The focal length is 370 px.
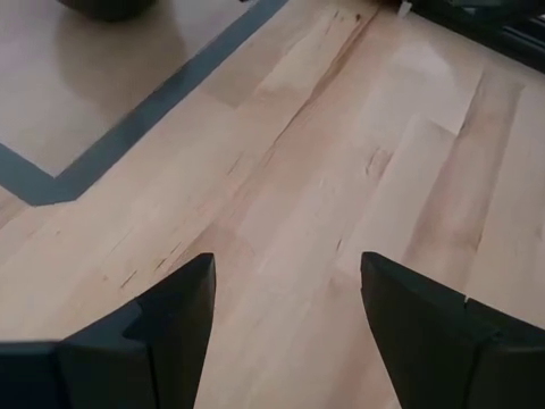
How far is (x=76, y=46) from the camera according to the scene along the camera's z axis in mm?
329

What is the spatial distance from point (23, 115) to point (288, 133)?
0.216 metres

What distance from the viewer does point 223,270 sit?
0.819 ft

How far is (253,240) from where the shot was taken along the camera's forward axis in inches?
10.42

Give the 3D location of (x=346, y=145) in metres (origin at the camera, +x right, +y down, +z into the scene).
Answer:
(0.065, -0.051, 0.325)

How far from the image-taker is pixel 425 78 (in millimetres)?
391

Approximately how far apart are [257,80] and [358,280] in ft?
0.671

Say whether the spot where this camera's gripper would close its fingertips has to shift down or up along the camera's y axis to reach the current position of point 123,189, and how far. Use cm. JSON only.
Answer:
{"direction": "up", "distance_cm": 3.1}

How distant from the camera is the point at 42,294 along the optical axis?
0.221m

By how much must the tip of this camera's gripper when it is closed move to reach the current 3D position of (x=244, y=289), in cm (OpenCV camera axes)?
(-2.4, 3.7, 13.6)

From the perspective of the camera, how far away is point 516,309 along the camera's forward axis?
275 mm

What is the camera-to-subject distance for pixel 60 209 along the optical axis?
0.821ft

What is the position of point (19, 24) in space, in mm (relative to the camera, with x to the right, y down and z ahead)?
(-235, -168, 331)

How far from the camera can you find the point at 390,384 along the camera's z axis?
0.232 meters

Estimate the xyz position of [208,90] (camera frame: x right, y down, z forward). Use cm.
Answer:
(-5.8, -10.3, 33.0)

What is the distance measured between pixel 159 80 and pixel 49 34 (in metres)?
0.115

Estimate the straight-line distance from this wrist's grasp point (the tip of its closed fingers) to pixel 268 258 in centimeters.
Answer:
15.2

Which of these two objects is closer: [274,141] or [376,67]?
[274,141]

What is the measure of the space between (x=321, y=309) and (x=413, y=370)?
0.174 metres

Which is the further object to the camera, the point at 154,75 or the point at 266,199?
the point at 154,75

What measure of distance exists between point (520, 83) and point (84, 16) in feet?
1.525

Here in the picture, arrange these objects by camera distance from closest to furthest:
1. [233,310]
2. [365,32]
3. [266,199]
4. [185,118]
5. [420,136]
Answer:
[233,310]
[266,199]
[185,118]
[420,136]
[365,32]

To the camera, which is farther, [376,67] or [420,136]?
[376,67]

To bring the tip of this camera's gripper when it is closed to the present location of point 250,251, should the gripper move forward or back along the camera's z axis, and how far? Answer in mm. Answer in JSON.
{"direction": "forward", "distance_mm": 150}

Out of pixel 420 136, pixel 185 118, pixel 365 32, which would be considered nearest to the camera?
pixel 185 118

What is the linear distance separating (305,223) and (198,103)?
0.467 ft

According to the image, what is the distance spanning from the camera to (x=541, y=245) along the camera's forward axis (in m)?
0.309
